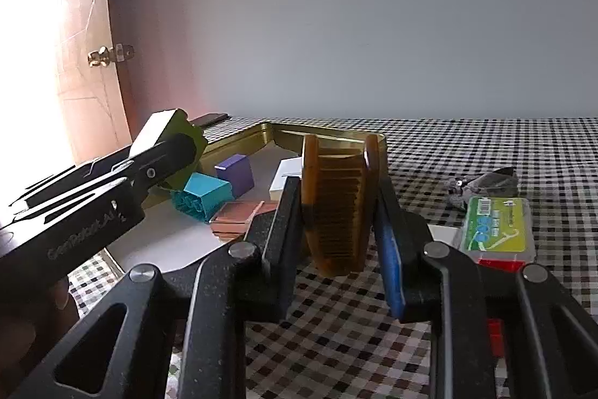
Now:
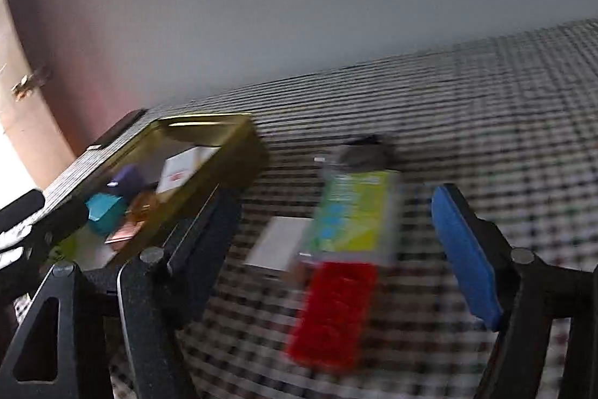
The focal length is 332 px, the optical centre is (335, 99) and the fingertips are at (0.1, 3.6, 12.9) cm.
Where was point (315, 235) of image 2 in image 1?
[469, 239]
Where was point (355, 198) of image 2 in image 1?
[500, 215]
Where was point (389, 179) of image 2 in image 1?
[525, 205]
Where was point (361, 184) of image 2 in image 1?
[503, 205]
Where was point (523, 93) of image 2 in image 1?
out of view
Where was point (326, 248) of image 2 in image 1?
[480, 249]
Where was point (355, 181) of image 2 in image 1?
[496, 202]
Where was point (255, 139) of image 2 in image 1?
[384, 158]
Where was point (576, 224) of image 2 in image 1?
out of view
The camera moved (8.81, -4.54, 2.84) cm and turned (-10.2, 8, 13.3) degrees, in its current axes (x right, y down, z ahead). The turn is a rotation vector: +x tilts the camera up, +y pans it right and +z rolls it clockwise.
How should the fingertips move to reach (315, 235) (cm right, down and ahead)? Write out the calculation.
Match in image 1: (469, 239)
Lens distortion: too large to triangulate
Depth ≈ 18.9 cm
Right of the camera ≈ -1.2 cm
Down from the camera ≈ 8.2 cm
From the fingertips = (right, down, depth) − fingertips = (-1.2, 8.2, 18.9) − (0.1, 3.6, 12.9) = (-1.3, 4.6, 6.0) cm
Would closing now pinch that exact spot? no
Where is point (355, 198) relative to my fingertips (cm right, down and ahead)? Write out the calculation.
Match in image 1: (500, 215)
Lens distortion: too large to triangulate
Depth ≈ 20.7 cm
Right of the camera ≈ 1.3 cm
Down from the camera ≈ 6.4 cm
From the fingertips = (right, down, depth) − fingertips = (1.3, 6.4, 20.7) − (0.1, 3.6, 12.9) = (1.2, 2.8, 7.8) cm
Would closing now pinch that exact spot? no
